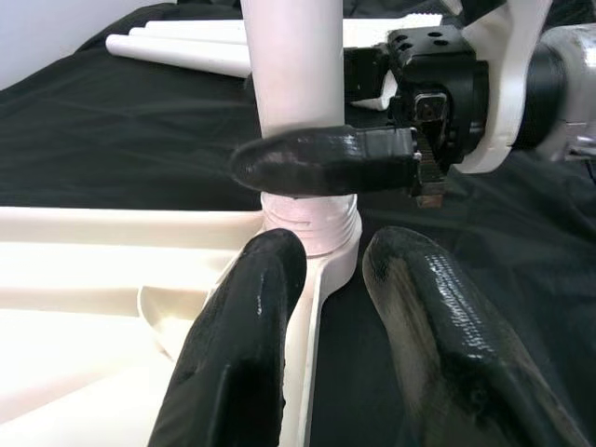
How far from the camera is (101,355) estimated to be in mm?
198

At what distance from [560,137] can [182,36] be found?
0.48 metres

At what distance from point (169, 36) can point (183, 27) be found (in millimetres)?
28

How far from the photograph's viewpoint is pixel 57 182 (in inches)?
12.75

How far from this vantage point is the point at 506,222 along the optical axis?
0.831 ft

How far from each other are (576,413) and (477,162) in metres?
0.12

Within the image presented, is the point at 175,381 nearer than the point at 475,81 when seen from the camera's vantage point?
Yes

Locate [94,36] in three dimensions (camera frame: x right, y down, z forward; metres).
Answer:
(-0.309, -0.281, 0.570)

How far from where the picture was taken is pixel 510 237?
243 millimetres

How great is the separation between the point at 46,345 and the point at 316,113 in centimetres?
19.0

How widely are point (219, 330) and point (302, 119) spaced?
0.403 feet

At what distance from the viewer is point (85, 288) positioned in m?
0.23

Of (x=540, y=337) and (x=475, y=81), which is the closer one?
(x=475, y=81)

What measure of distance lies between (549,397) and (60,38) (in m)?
0.67

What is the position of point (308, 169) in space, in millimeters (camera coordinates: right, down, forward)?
(4, -21, 152)

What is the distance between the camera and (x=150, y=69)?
48.6cm

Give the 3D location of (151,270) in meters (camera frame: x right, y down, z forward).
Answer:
(-0.090, 0.029, 0.231)

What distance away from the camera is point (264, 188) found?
0.553 ft

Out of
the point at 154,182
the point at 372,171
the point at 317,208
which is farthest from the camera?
the point at 154,182

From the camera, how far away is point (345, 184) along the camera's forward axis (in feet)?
0.50

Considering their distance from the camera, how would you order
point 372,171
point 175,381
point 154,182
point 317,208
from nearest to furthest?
point 175,381
point 372,171
point 317,208
point 154,182

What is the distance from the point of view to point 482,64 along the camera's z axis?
150mm

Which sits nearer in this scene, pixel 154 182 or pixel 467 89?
pixel 467 89
